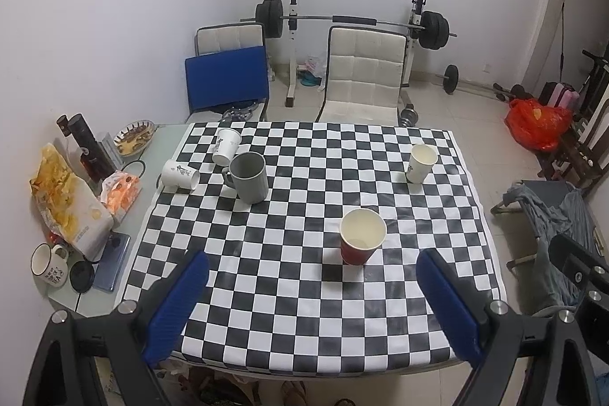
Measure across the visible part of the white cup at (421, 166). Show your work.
Actual size ≈ 10.7 cm
Endpoints: (417, 183), (427, 144)
Apparent size = √((427 − 417)² + (183 − 144)²) = 40 px
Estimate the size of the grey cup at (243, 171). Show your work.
Actual size ≈ 12.4 cm
Endpoints: (241, 153), (248, 204)
Apparent size = √((248 − 241)² + (204 − 153)²) = 51 px
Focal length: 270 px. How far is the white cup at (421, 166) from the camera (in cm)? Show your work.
Depth = focal length × actual size / apparent size = 270 × 10.7 / 40 = 72.2 cm
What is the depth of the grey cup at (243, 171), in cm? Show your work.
Depth = focal length × actual size / apparent size = 270 × 12.4 / 51 = 65.6 cm
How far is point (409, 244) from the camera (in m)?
0.59
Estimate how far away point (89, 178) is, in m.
0.62
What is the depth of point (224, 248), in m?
0.58
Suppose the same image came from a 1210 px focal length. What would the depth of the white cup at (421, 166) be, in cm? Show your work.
Depth = focal length × actual size / apparent size = 1210 × 10.7 / 40 = 323.7 cm
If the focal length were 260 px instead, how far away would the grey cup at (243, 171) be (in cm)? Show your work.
Depth = focal length × actual size / apparent size = 260 × 12.4 / 51 = 63.2 cm
